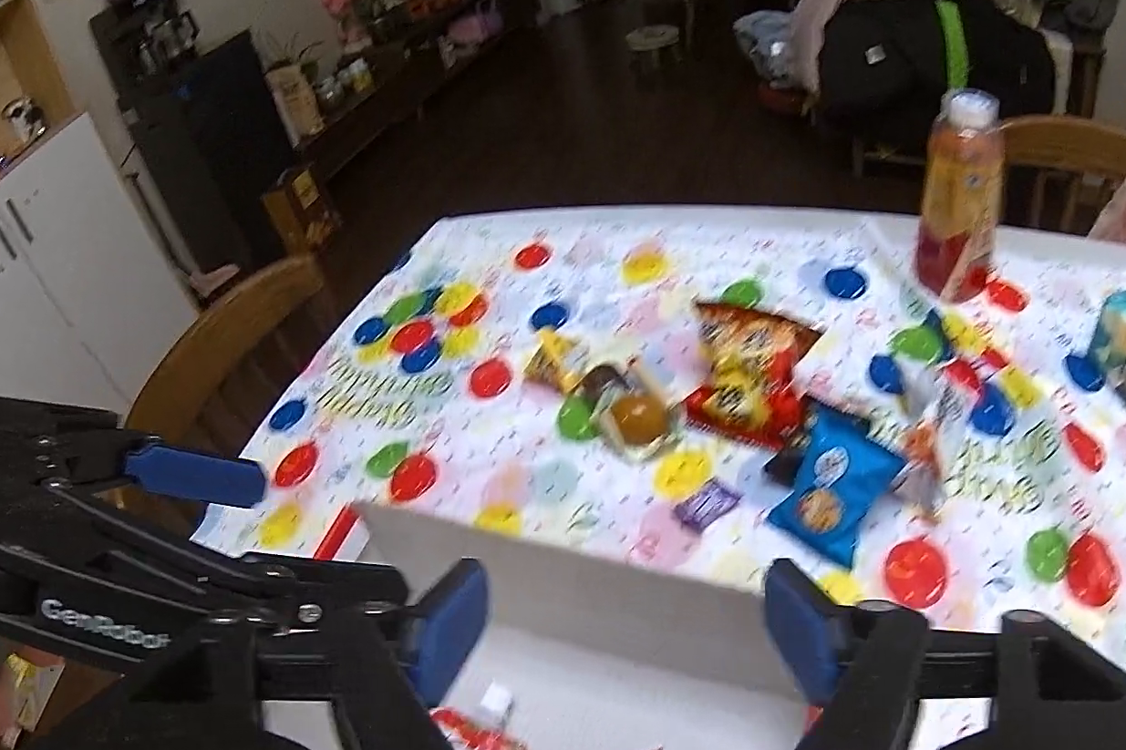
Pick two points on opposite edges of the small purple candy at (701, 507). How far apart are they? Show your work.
True span: about 4.2 cm
Endpoints: (680, 524), (729, 487)
Span in pixels = sqrt((729 - 680)^2 + (524 - 487)^2) = 61 px
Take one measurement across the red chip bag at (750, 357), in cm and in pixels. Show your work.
True span: about 9.6 cm
Endpoints: (736, 440), (759, 310)
Span in pixels = sqrt((759 - 736)^2 + (440 - 310)^2) = 132 px
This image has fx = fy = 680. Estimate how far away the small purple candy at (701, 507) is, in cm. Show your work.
Depth = focal length * true span / span in pixels = 680 * 4.2 / 61 = 46.8 cm
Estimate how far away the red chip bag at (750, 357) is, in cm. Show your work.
Depth = focal length * true span / span in pixels = 680 * 9.6 / 132 = 49.5 cm
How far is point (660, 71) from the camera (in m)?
3.010
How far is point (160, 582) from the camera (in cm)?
10.9
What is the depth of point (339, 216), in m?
2.426
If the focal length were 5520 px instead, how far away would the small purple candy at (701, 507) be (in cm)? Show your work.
Depth = focal length * true span / span in pixels = 5520 * 4.2 / 61 = 380.1 cm
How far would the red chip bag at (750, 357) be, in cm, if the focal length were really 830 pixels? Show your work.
Depth = focal length * true span / span in pixels = 830 * 9.6 / 132 = 60.4 cm
